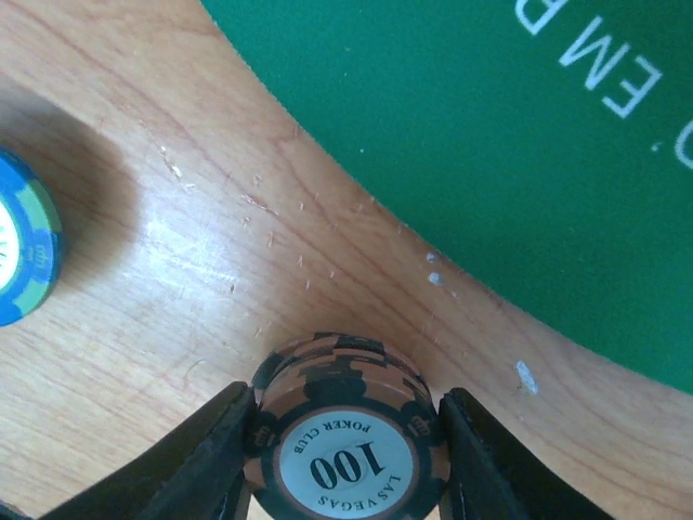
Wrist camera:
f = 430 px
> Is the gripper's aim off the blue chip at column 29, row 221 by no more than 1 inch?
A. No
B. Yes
A.
